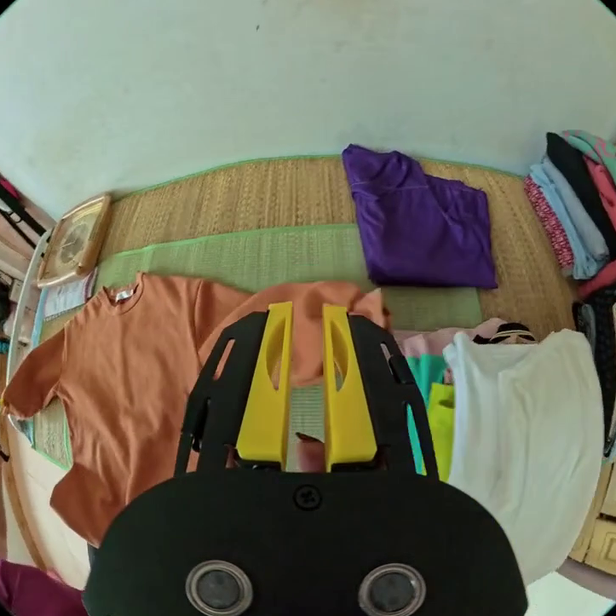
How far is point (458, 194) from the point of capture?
579 millimetres

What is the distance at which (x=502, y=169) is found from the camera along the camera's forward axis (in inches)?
25.10

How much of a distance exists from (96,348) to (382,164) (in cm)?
97.3

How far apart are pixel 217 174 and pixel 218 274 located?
38.0cm

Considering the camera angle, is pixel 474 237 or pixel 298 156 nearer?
pixel 474 237

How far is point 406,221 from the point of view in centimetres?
55.0

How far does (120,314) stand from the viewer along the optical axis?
1.776 ft

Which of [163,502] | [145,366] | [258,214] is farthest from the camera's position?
[258,214]

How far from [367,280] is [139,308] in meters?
0.582

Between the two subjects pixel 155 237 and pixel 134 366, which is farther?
pixel 155 237

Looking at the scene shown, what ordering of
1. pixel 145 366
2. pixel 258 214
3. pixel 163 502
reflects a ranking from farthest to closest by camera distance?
1. pixel 258 214
2. pixel 145 366
3. pixel 163 502

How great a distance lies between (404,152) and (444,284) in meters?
0.475

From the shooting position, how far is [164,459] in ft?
1.365

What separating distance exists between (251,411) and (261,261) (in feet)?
1.717

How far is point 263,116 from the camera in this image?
1.750ft

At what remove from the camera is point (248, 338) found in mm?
94

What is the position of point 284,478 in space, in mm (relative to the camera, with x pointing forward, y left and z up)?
(47, 5, -39)

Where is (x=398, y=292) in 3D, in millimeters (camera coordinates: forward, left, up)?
(519, -204, 35)

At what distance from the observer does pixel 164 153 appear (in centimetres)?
59.2

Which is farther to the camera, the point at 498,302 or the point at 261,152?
the point at 261,152

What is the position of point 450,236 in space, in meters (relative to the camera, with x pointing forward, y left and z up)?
(0.534, -0.362, 0.183)

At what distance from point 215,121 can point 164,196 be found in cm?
30.8

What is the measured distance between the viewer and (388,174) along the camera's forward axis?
0.605 meters
